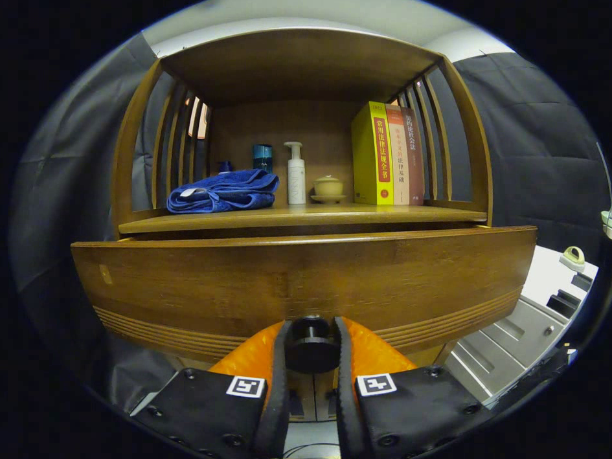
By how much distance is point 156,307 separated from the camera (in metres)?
0.138

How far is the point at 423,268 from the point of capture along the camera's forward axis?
13.6cm

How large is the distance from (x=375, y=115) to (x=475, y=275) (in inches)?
16.48

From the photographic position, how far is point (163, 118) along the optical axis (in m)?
0.304

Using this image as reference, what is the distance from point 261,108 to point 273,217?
0.539 m

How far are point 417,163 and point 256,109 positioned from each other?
50.5 cm

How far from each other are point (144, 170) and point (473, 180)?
47.45 inches

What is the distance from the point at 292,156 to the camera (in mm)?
547

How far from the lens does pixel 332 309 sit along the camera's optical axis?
0.140m

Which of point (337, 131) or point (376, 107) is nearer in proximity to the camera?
point (376, 107)

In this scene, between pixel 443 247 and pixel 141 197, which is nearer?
pixel 443 247

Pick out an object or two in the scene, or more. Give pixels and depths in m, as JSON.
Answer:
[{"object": "towel", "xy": [223, 191], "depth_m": 0.320}, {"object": "table", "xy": [302, 217], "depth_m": 0.233}, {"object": "drawer", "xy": [308, 282], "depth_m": 0.135}, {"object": "knob", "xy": [311, 346], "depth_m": 0.101}]

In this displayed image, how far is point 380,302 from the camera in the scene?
140mm

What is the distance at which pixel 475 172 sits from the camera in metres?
0.246

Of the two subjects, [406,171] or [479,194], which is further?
[406,171]

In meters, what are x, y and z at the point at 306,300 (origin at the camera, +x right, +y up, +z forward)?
(0.000, -0.056, 0.138)

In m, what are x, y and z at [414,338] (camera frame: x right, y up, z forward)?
(0.095, -0.109, 0.145)

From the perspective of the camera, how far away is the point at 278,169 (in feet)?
1.924
